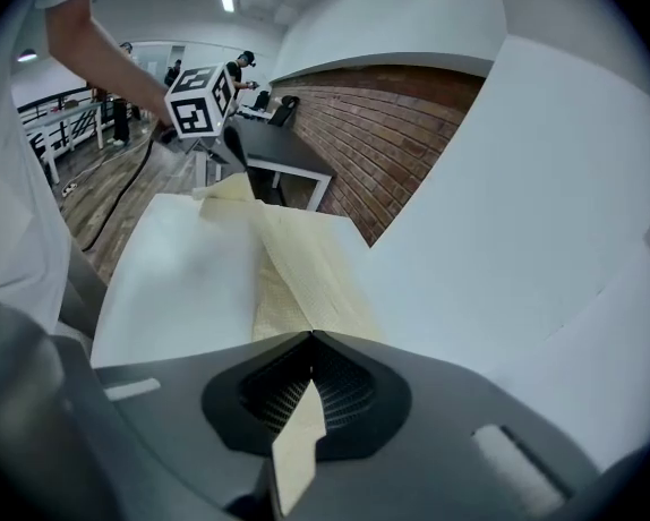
1. What's the range from the camera to the spot at pixel [385, 244], in mm? Number only.
468
2. Give me the range from the camera to the spot at pixel [291, 142]. In mm, please. Number only.
1144
3. How far into the scene is the spot at pixel [366, 174], counting from the camera, in mm? Number only.
772
4. What distance is the spot at pixel [298, 182] from the camera at, in mm? Number only.
1473
